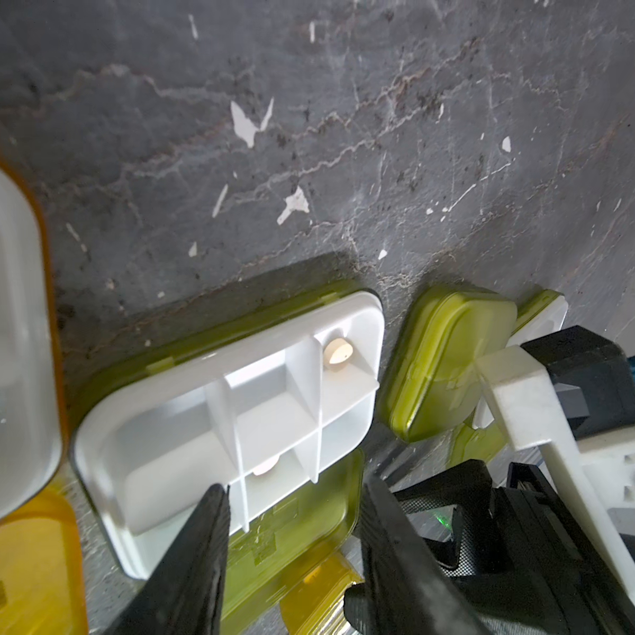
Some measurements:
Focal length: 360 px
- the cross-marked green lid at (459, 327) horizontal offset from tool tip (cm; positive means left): -7.0
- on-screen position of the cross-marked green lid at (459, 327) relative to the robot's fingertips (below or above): above
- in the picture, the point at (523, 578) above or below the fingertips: below
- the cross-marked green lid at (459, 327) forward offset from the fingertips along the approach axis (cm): 6.7
